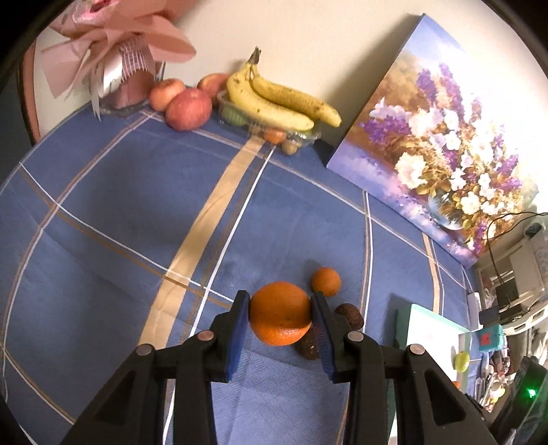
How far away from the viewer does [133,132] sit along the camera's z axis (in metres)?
0.25

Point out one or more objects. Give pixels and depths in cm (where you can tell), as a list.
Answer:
- blue checked tablecloth (137, 205): 20.5 cm
- pink bouquet (120, 51)
- flower painting (438, 147): 28.7 cm

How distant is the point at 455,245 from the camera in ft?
1.41

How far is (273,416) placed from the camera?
15.7 cm

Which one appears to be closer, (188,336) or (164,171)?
(188,336)

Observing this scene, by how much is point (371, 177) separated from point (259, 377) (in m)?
0.38

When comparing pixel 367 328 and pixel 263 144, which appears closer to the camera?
pixel 367 328

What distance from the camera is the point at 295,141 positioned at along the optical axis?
1.088 feet

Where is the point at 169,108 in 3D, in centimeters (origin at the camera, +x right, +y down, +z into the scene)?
(-16.9, -20.7, 25.0)

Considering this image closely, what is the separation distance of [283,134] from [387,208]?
26.1cm

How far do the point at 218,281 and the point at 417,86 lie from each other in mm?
426

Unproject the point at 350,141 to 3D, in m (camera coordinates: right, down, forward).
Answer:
(0.130, -0.177, 0.329)

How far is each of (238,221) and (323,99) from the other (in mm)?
310

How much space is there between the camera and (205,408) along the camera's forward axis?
1.65 inches

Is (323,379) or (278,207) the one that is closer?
(323,379)

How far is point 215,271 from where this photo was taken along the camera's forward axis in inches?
8.24

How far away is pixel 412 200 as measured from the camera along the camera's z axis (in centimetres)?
38.0

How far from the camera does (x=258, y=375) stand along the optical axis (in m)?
0.17
